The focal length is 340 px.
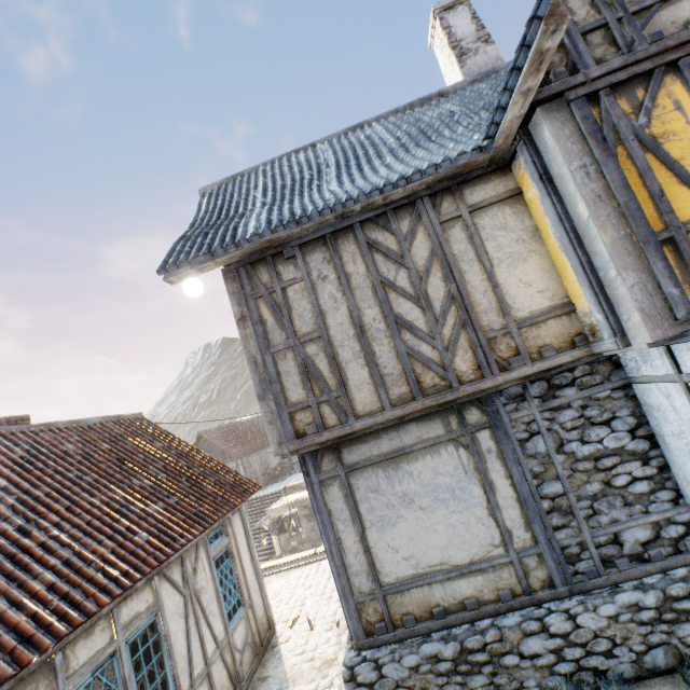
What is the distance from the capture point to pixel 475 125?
221 inches

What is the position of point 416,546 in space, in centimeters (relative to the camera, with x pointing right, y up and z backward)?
(105, -295, -507)

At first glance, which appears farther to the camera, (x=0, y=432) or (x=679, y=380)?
(x=0, y=432)

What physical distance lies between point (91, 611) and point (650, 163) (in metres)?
8.34

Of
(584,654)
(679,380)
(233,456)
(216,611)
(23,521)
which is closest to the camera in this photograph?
(679,380)

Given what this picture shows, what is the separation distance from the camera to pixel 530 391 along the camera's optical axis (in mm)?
5105

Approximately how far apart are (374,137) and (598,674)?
29.6 feet

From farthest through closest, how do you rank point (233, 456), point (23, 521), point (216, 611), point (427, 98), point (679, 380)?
point (233, 456) > point (427, 98) > point (216, 611) > point (23, 521) > point (679, 380)

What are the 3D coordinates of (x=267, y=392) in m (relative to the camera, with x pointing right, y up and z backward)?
(-1.14, -0.71, -5.09)

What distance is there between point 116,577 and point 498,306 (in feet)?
21.2

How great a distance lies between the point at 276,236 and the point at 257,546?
22455 millimetres

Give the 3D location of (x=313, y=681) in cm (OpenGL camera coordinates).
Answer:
(-56, -593, -607)

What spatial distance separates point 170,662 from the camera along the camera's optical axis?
16.7 ft

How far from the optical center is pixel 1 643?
3.47 m

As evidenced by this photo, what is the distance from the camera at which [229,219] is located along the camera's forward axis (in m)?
5.75

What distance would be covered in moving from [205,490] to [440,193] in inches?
307

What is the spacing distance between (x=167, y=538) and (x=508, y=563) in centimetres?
551

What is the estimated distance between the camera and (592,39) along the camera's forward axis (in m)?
4.07

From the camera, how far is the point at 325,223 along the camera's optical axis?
4988 mm

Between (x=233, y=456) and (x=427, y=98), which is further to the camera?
(x=233, y=456)

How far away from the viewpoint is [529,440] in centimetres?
503

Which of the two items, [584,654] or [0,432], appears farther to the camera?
[0,432]

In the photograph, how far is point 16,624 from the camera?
145 inches
